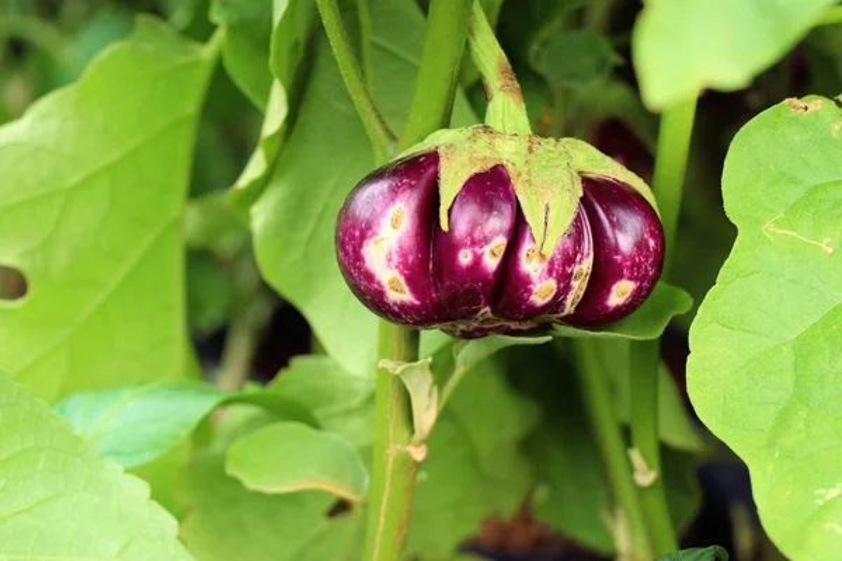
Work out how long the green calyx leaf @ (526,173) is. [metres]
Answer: 0.062 m
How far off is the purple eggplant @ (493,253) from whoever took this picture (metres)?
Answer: 0.387 m
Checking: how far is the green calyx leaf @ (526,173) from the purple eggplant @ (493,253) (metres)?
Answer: 0.021 m
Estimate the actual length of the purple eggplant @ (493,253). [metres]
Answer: 0.079 m
